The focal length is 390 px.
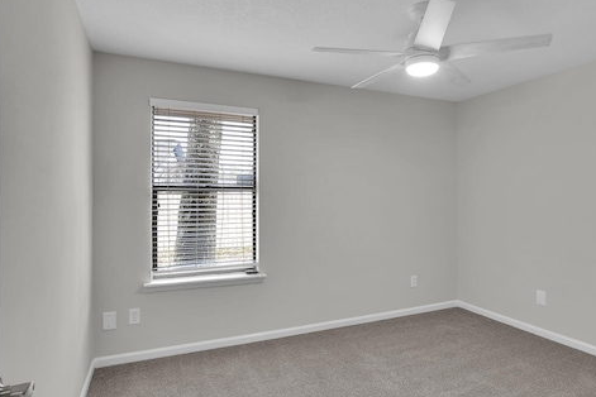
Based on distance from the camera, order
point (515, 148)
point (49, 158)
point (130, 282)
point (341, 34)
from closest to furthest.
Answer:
point (49, 158) → point (341, 34) → point (130, 282) → point (515, 148)

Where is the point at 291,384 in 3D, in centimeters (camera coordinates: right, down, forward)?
(-4, 129, 269)

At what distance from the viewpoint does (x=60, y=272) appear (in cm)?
190

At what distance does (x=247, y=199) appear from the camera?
11.6ft

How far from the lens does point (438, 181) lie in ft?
14.4

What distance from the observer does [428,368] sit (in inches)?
114

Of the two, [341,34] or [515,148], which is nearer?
[341,34]

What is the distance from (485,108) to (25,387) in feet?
14.4

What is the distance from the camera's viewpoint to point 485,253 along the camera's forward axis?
412cm

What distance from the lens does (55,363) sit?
1.79 metres

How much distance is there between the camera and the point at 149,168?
3198 millimetres

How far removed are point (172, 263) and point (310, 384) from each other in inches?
58.5

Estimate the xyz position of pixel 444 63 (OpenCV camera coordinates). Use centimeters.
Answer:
(89, -81, 231)

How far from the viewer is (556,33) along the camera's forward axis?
2.57 metres

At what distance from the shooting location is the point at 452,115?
4.48 metres

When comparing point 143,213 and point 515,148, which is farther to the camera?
point 515,148

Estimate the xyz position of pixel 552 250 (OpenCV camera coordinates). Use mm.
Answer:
(2313, 477, 3410)

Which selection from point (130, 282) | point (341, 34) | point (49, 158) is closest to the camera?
point (49, 158)

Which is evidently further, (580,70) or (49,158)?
(580,70)

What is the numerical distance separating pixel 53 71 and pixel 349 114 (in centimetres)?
266

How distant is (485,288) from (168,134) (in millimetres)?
3542

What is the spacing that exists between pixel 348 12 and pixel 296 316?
2.63m

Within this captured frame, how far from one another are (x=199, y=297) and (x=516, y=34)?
123 inches
